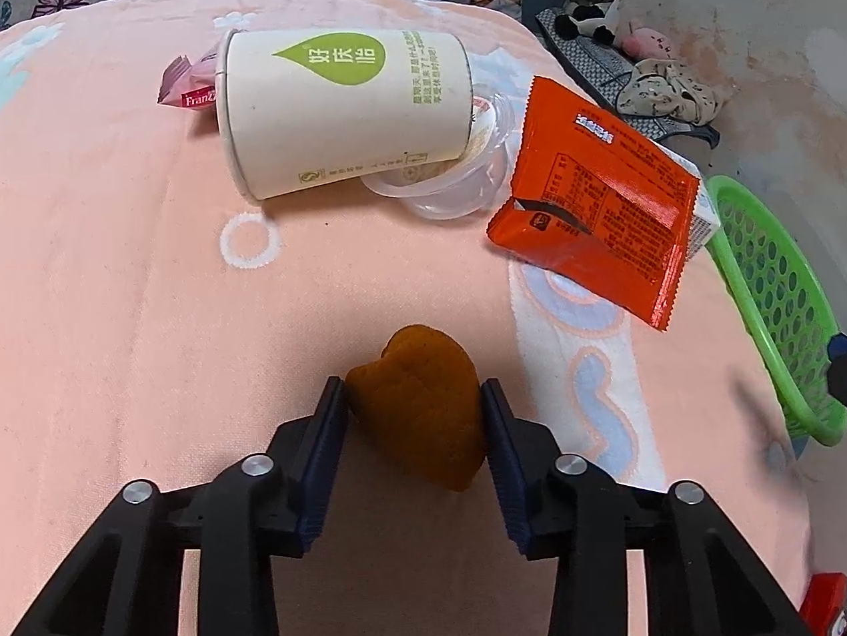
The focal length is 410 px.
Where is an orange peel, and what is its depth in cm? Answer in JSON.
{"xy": [421, 406], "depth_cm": 10.9}
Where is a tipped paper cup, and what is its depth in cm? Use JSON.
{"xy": [336, 112], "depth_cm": 11.6}
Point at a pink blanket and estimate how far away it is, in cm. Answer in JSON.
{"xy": [77, 267], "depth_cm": 12.7}
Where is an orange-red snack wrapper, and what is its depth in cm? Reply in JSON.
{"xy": [599, 197], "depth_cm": 16.3}
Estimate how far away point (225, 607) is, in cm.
4.1
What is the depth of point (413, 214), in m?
0.184
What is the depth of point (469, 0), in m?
0.908
